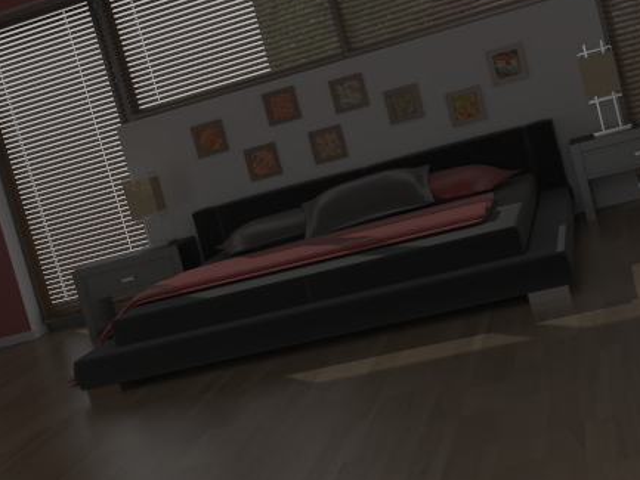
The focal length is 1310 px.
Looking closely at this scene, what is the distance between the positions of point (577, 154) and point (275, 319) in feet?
7.86

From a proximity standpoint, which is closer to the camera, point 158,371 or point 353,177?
point 158,371

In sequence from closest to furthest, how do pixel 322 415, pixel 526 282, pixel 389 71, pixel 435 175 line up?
pixel 322 415 < pixel 526 282 < pixel 435 175 < pixel 389 71

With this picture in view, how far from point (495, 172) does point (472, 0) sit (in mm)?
1277

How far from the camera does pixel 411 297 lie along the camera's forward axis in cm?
546

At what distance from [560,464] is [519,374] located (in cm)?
102

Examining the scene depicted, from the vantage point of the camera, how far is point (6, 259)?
28.0 feet

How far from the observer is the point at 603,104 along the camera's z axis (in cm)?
760

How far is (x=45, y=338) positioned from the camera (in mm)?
8443

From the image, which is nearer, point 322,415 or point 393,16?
point 322,415

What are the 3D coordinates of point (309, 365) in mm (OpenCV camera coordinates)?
(-43, 509, 5316)

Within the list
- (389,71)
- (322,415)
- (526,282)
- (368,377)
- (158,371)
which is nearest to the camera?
(322,415)

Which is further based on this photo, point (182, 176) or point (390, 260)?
point (182, 176)

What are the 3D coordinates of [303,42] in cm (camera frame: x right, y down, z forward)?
(-11, -122, 819)

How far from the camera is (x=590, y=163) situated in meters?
7.23

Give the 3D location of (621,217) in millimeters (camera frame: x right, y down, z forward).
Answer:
(1560, -109, 7103)

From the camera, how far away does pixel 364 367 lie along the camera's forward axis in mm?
5017

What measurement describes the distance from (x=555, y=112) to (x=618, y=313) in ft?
9.88

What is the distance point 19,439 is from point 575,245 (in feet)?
9.47

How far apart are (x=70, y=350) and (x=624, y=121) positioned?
3.48 metres

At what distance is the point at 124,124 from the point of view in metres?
8.13

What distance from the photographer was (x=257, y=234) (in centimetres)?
725

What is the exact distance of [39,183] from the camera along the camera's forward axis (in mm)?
8598
